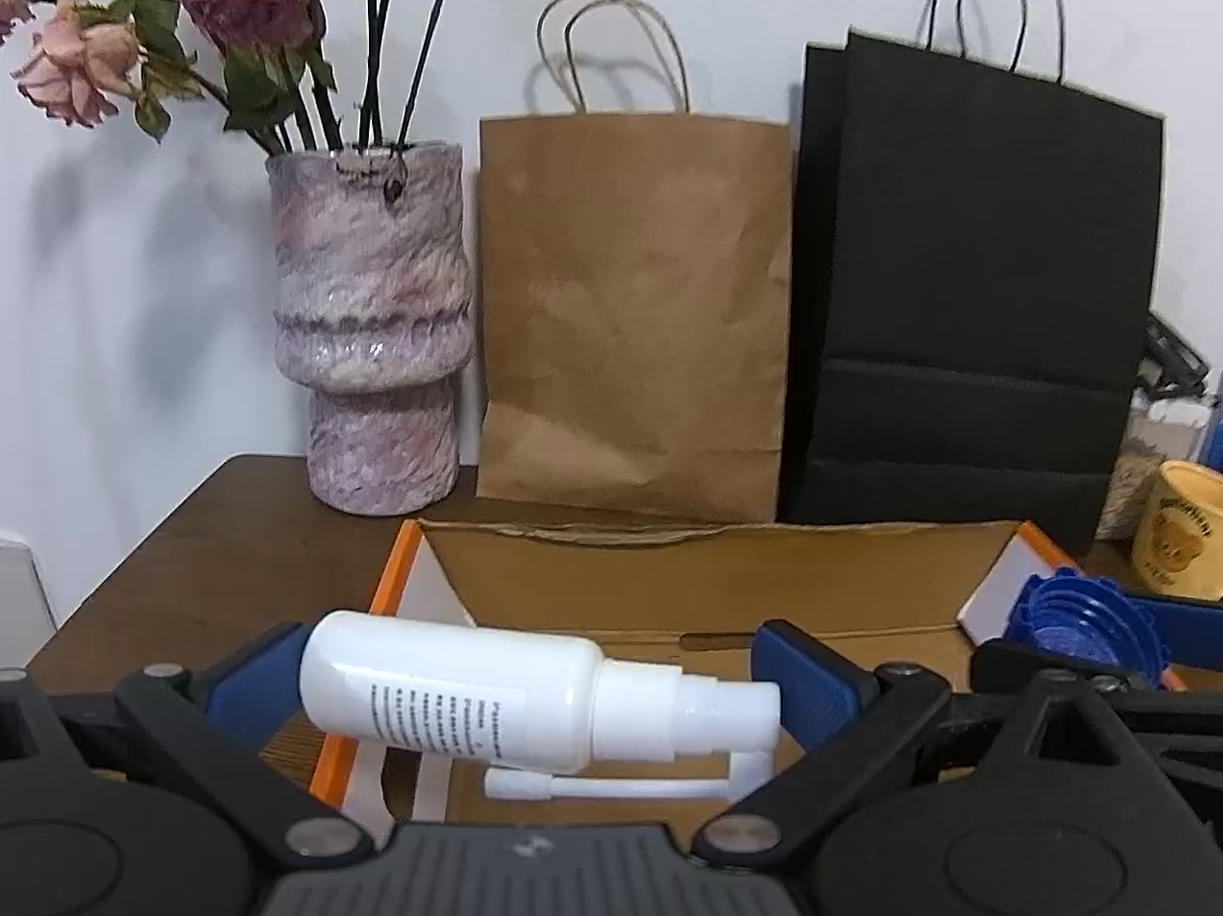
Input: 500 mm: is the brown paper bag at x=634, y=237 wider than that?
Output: No.
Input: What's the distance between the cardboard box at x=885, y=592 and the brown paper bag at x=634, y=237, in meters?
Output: Approximately 0.264 m.
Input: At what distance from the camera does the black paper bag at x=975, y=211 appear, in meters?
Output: Approximately 0.359 m.
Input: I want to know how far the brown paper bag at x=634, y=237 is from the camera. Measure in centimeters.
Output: Approximately 44.1 cm.
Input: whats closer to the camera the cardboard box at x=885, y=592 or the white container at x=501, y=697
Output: The white container.
